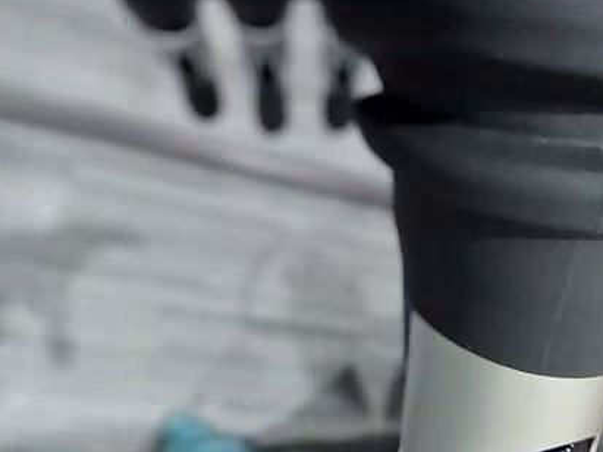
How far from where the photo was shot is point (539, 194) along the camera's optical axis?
0.198 ft

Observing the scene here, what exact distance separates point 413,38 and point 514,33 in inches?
0.49

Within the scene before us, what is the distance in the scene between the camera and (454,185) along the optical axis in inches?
2.60

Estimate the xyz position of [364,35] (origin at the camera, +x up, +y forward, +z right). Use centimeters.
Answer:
(2.8, 6.6, 0.9)

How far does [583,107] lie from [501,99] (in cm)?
1.0

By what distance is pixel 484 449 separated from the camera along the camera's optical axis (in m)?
0.093

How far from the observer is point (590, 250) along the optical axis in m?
0.067

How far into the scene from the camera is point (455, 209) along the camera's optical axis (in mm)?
70

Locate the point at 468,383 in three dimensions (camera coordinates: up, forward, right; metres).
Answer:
(-0.030, 0.087, 0.032)

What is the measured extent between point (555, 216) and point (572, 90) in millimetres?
17

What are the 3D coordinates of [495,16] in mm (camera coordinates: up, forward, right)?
(24, 51, 22)

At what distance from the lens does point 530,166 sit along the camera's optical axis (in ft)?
0.199

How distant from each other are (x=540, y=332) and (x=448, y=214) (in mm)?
26

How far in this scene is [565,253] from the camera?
68 millimetres

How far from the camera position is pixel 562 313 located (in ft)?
0.241

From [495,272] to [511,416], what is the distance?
0.031 metres

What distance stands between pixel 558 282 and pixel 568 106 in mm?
29

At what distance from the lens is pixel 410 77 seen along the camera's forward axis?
0.063m
